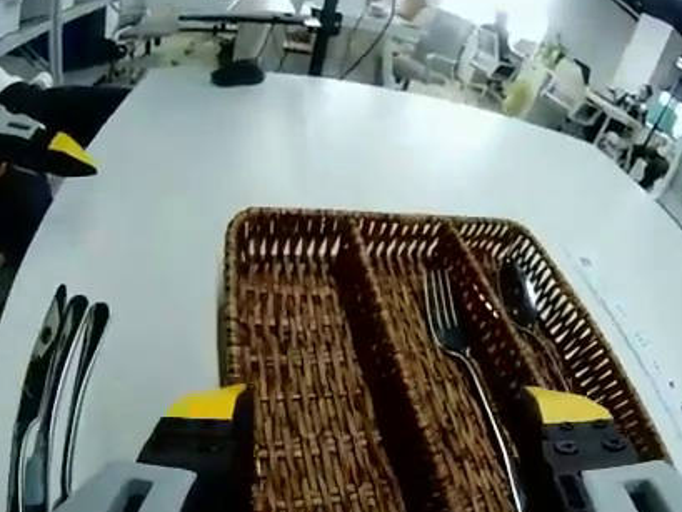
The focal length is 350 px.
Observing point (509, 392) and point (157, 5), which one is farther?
point (157, 5)

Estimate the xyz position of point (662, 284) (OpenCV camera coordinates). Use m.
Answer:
(0.497, 0.052, 0.380)

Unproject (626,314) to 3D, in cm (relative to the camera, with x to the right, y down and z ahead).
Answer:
(33.0, 7.4, 31.1)

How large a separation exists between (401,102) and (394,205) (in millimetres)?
348

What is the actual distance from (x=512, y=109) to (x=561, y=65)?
2.483ft

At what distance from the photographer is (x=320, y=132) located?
1.469 ft

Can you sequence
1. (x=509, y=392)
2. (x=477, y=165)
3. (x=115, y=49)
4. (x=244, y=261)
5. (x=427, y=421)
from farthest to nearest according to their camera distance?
(x=115, y=49) → (x=477, y=165) → (x=244, y=261) → (x=509, y=392) → (x=427, y=421)

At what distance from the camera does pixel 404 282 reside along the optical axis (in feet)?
0.900

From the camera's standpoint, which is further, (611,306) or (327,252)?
(611,306)

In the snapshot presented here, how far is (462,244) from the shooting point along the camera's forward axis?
10.07 inches

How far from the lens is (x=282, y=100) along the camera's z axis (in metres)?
0.501

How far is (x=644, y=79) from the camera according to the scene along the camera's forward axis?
2.990 metres

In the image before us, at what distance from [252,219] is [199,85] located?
15.83 inches

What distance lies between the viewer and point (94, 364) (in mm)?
177

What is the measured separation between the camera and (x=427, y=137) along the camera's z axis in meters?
0.514

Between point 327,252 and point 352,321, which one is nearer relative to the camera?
point 352,321

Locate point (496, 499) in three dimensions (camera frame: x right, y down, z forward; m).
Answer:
(0.087, 0.147, 0.159)

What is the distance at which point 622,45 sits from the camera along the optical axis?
3223mm

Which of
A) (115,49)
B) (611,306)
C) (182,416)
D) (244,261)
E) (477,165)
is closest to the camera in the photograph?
(182,416)

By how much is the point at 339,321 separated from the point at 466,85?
372.5cm

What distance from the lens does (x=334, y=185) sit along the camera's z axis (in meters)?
0.364

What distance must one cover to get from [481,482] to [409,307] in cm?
13.7

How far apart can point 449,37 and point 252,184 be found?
10.438ft
